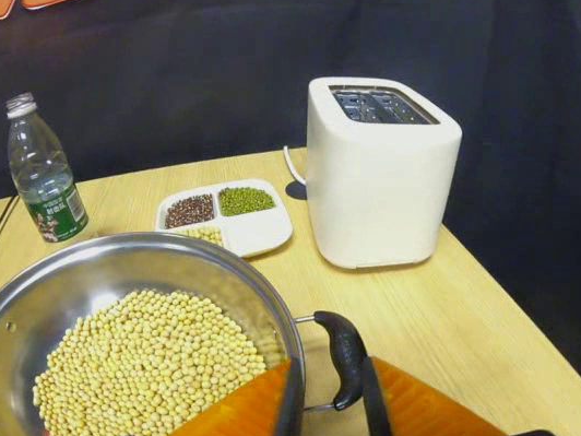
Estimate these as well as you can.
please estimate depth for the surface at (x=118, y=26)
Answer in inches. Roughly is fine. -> 18 inches
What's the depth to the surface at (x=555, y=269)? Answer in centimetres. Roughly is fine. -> 55 centimetres
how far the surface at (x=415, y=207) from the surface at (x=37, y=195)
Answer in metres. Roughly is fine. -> 0.35 metres
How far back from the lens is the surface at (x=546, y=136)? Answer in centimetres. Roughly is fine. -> 50 centimetres
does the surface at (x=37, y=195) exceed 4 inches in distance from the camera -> yes
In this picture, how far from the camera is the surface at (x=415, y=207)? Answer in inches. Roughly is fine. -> 11 inches
